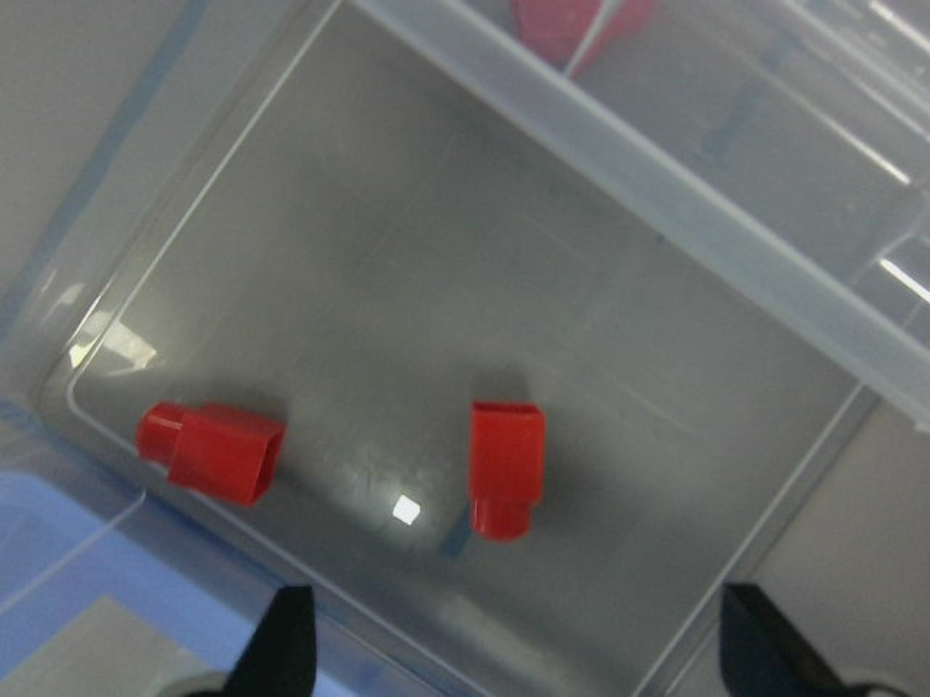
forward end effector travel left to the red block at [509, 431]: 5 inches
